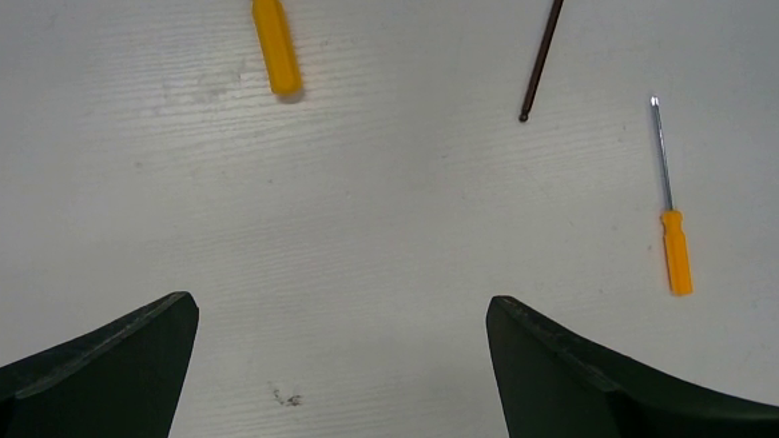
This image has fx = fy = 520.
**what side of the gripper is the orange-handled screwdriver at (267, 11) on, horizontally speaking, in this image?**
Left.

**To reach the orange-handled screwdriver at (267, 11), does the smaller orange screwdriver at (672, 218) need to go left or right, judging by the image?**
Left.

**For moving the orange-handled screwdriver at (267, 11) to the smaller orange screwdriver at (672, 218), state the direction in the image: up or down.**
Down.

